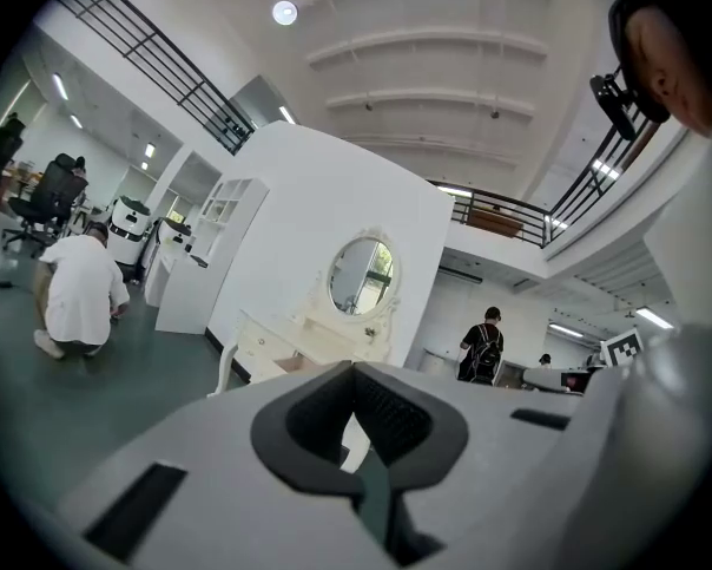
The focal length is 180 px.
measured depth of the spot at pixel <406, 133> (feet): 13.9
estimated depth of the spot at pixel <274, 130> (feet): 8.1
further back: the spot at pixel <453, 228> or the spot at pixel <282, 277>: spot at pixel <453, 228>
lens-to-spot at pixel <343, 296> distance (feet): 4.1
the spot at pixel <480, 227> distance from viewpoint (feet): 8.6
